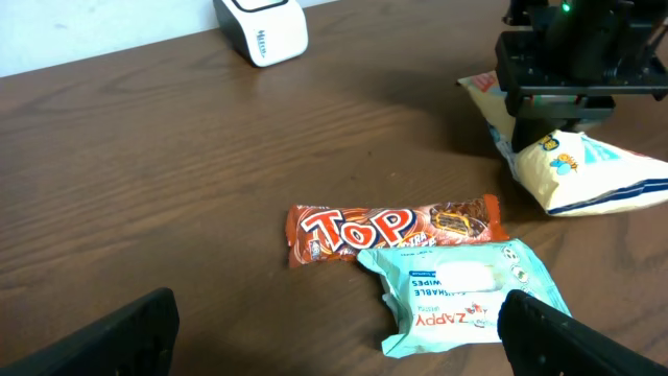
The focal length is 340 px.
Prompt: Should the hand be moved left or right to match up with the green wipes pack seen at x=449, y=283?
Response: right

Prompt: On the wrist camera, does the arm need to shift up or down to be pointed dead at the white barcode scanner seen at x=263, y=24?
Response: up

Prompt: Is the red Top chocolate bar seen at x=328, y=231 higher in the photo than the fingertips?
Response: yes

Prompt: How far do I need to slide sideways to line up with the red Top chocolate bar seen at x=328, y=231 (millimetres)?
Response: left 5

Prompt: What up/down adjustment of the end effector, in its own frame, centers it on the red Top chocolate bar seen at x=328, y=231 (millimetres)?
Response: down 70

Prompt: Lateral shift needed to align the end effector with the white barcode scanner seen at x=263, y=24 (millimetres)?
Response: left 89

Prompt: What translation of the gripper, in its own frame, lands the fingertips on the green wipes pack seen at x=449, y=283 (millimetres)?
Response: right 71, down 73 and forward 92

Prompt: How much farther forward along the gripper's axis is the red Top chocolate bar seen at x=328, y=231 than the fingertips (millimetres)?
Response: 146

